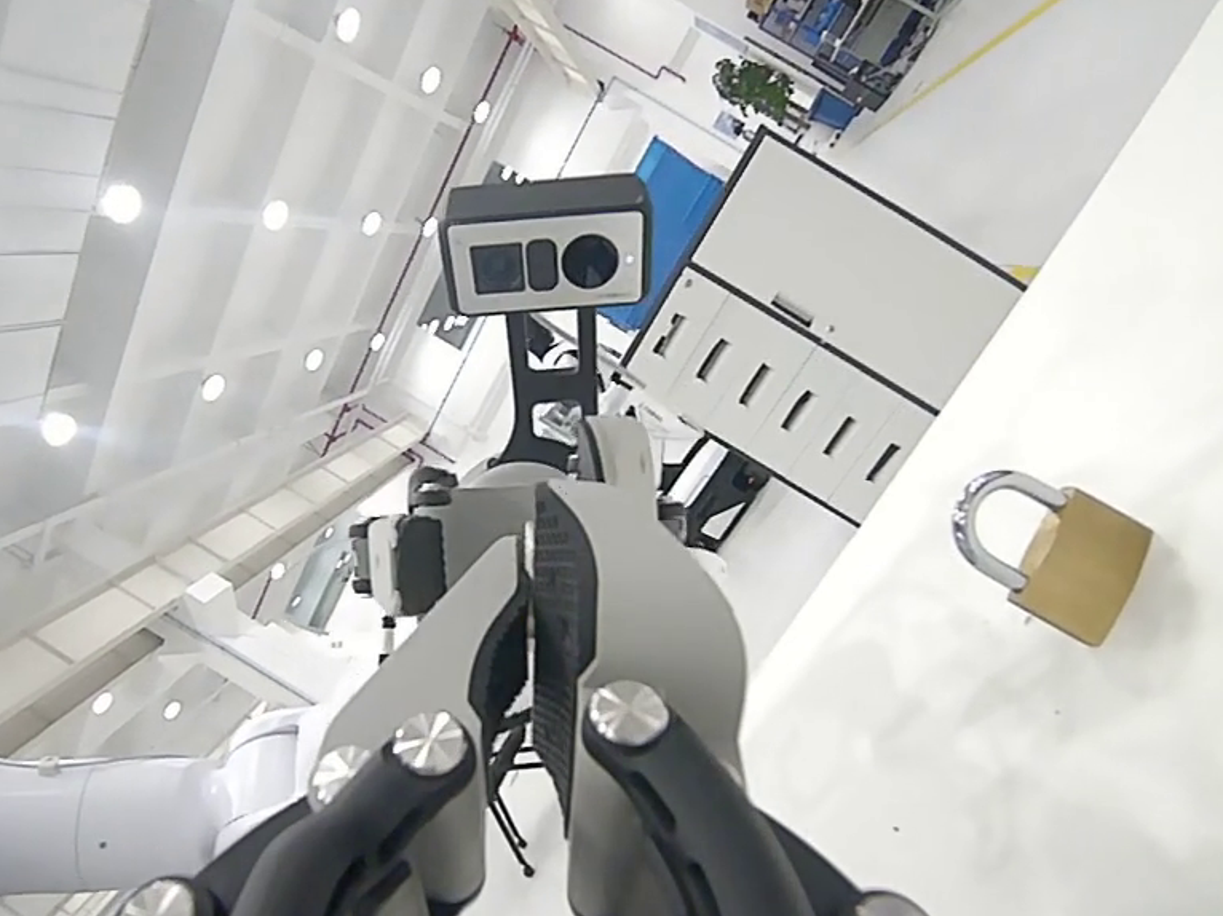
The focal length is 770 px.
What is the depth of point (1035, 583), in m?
0.250
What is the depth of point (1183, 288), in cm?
29.4
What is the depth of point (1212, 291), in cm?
27.6
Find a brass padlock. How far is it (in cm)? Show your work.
Position in the image: (1081, 568)
Endpoints: (1013, 604), (1077, 490)
Apparent size = sqrt((1077 - 1013)^2 + (604 - 490)^2) = 131 px
True size ≈ 4.3 cm
Depth = focal length * true size / apparent size = 770 * 4.3 / 131 = 25.3 cm
